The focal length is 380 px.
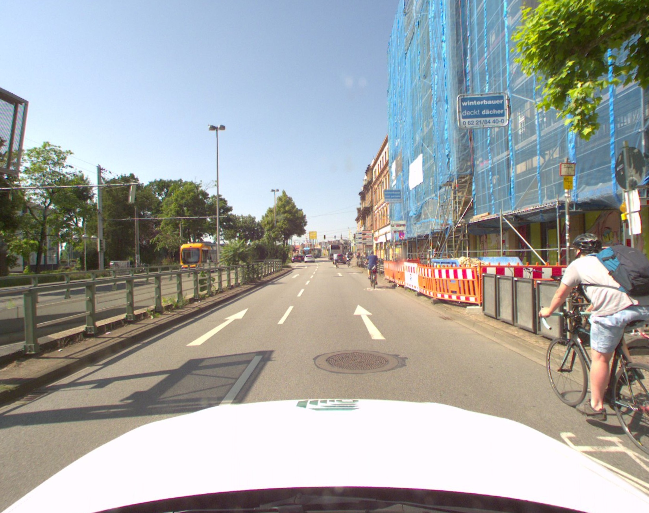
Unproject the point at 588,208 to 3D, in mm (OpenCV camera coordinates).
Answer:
(6529, -1157, 9496)

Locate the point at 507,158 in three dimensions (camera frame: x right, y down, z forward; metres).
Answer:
(6.20, -3.27, 12.96)

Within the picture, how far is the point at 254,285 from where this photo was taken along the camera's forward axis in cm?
2030

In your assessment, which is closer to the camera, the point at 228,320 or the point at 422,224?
the point at 228,320

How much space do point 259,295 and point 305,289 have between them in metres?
2.47

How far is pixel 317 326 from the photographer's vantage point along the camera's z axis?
8.38 m

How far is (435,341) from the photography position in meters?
6.85

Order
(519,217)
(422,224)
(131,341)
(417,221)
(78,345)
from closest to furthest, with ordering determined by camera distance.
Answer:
(78,345) → (131,341) → (519,217) → (422,224) → (417,221)

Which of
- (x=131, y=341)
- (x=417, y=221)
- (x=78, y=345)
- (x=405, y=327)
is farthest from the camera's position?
(x=417, y=221)

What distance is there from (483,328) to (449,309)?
8.32 feet

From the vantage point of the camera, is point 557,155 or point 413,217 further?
point 413,217

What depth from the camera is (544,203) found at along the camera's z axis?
10.2m

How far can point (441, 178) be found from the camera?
693 inches

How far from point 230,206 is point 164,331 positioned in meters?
71.7

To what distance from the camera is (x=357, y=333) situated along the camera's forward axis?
7.47 m

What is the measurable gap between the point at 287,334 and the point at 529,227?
12388 mm

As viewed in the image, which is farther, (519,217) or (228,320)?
(519,217)

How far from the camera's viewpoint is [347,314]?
10.3 m

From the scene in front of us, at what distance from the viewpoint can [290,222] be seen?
72.5 meters

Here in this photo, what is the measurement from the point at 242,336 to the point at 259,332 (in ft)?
1.42

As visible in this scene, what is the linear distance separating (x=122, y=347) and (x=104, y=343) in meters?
0.37

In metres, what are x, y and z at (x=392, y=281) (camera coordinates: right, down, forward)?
(3.60, 1.33, 20.21)

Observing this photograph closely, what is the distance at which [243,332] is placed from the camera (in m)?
8.00
